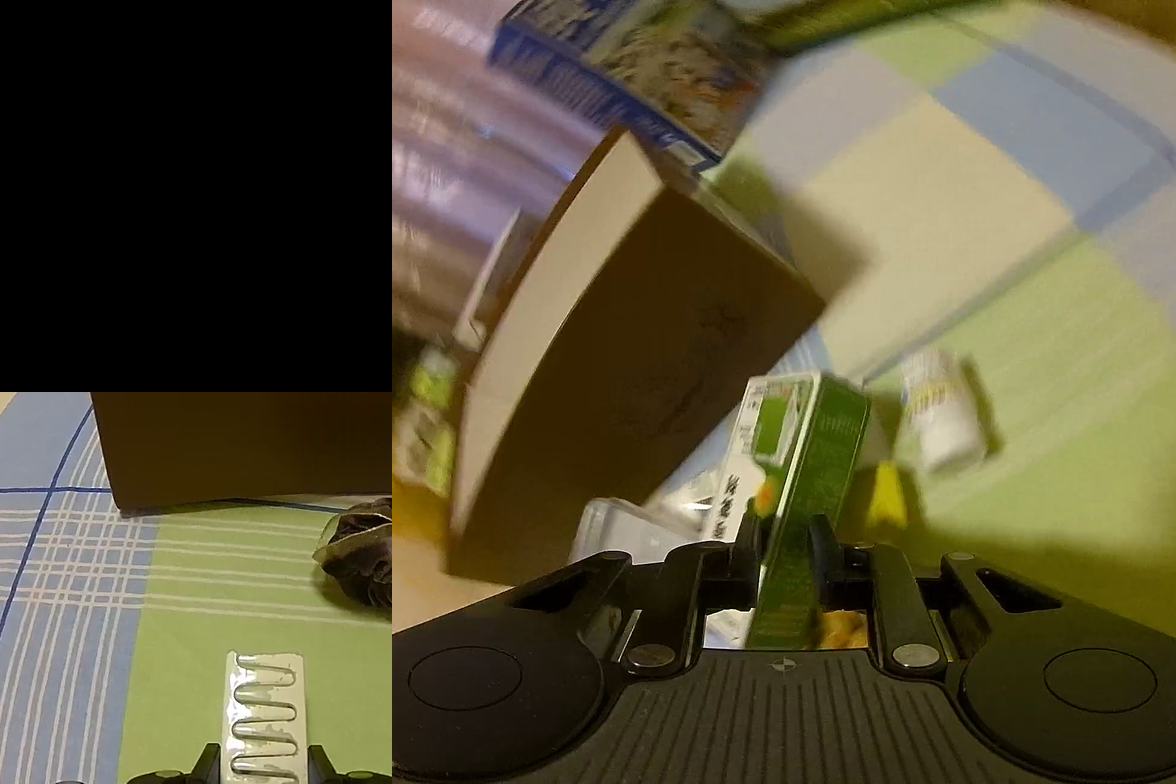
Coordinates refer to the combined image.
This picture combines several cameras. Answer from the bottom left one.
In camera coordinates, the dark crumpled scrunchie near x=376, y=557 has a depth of 7 inches.
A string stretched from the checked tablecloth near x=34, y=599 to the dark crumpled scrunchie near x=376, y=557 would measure 6 inches.
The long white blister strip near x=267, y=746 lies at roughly 5 inches from the camera.
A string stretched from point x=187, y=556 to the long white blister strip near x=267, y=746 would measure 5 inches.
